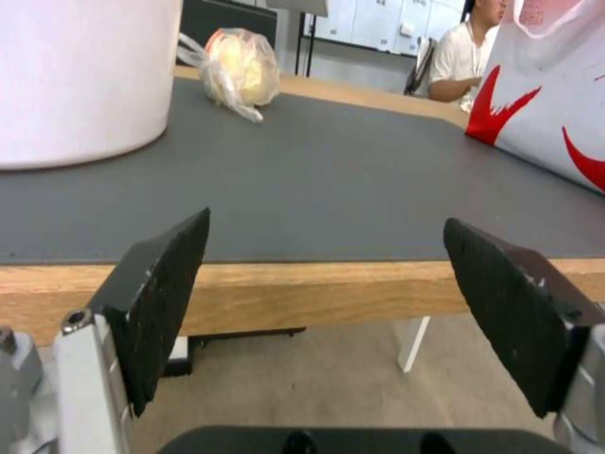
Between the spot at (165,387) and the spot at (193,330), the one that comes first in depth is the spot at (193,330).
The distance between the lens and the spot at (359,383) is 1107 mm.
Comparing how far the spot at (325,130) and the spot at (322,314) are from the camera, the nearer is the spot at (322,314).
Of the spot at (26,321) and the spot at (178,98), the more distant from the viewpoint is the spot at (178,98).
